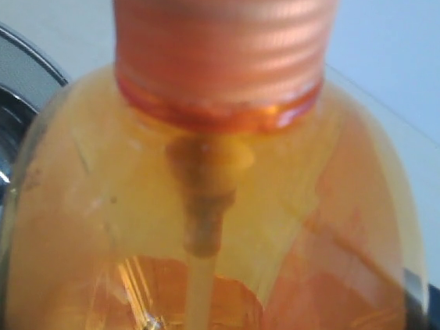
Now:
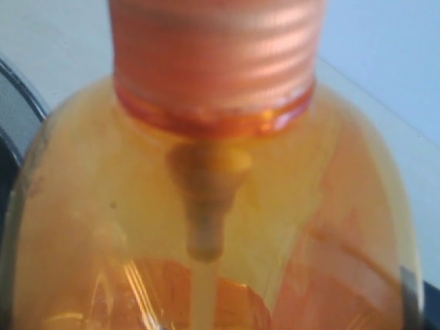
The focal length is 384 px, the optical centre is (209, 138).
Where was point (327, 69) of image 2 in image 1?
[336, 78]
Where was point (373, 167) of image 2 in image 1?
[383, 173]
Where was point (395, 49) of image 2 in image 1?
[402, 58]
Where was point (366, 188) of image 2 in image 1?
[375, 193]
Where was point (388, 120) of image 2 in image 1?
[399, 129]
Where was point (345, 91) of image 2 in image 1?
[354, 99]
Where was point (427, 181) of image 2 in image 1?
[439, 189]
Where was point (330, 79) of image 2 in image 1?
[340, 88]
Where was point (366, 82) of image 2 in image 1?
[376, 91]
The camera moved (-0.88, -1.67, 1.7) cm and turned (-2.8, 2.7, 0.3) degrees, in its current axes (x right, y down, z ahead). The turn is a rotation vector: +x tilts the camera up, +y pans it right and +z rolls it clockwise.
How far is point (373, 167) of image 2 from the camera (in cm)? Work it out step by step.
In image 1: (383, 173)
Lens distortion: small
Corrected for the turn = (383, 173) rotated by (2.8, -2.7, -0.3) degrees = (361, 153)
Shift in y = 153 - 167 = -14 px
Pixels from centre = 153 - 138 = 15 px
Depth = (focal length × move down - pixels from centre × move ahead) / shift = (384 × (-1.67) - 15 × 1.7) / (-14) = (-641.28 - 25.5) / (-14) = -666.78 / (-14) = 47.6 cm
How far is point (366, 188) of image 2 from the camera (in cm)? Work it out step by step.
In image 1: (375, 193)
Lens distortion: small
Corrected for the turn = (375, 193) rotated by (2.8, -2.7, -0.3) degrees = (353, 172)
Shift in y = 172 - 188 = -16 px
Pixels from centre = 172 - 138 = 34 px
Depth = (focal length × move down - pixels from centre × move ahead) / shift = (384 × (-1.67) - 34 × 1.7) / (-16) = (-641.28 - 57.8) / (-16) = -699.08 / (-16) = 43.7 cm
